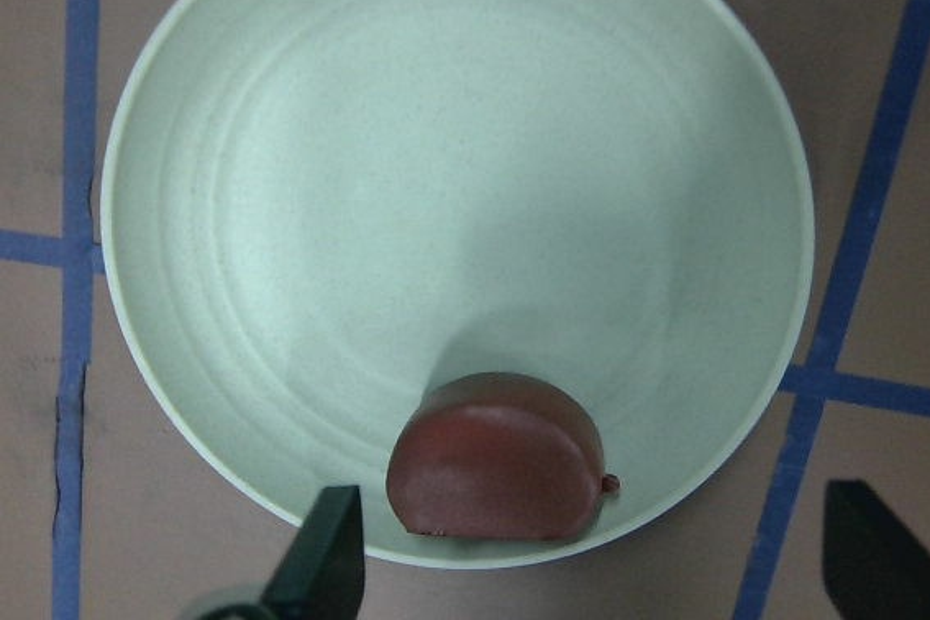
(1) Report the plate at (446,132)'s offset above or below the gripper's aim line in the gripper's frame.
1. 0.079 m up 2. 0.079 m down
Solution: 1. 0.079 m up
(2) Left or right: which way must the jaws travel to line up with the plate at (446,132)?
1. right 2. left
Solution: 2. left
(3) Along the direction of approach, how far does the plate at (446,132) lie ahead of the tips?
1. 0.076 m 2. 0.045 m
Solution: 1. 0.076 m
